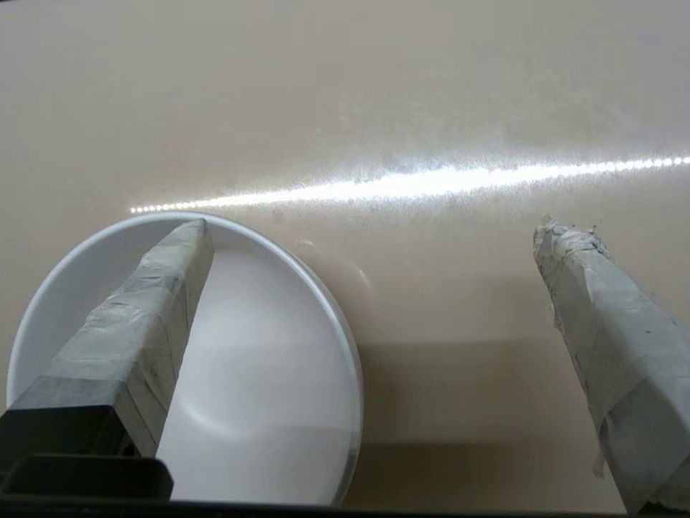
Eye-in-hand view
the spot at pixel [405, 253] depth (from camera) (inches) ... 8
camera range to the spot at pixel [621, 81] (inches) ... 7
camera range to the spot at pixel [433, 191] (inches) ... 8
depth to the spot at pixel [345, 38] (inches) ... 8
measured depth of the spot at pixel [618, 146] (inches) ... 7
distance from the spot at pixel [433, 191] to the spot at pixel [618, 146] (inches) ... 3
range to the spot at pixel [262, 65] (inches) ... 8
